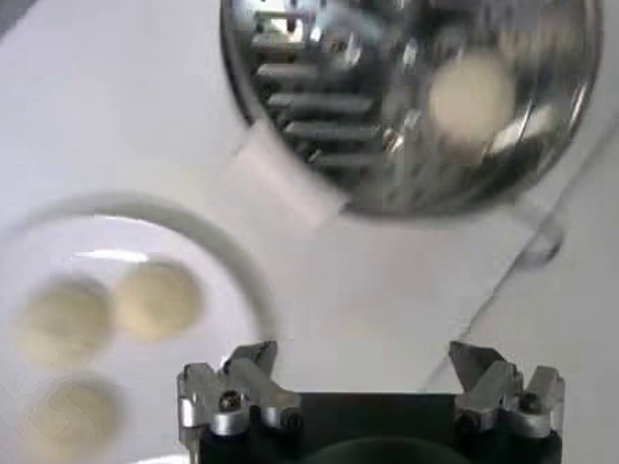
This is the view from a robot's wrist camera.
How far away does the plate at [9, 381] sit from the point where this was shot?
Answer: 46.5 centimetres
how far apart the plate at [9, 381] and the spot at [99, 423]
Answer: 9.5 centimetres
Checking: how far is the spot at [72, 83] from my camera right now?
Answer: 47.9 centimetres
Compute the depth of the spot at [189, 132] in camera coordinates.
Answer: 49.7 centimetres
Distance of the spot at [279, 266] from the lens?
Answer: 51.0 centimetres
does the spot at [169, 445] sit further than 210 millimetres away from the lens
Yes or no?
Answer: Yes
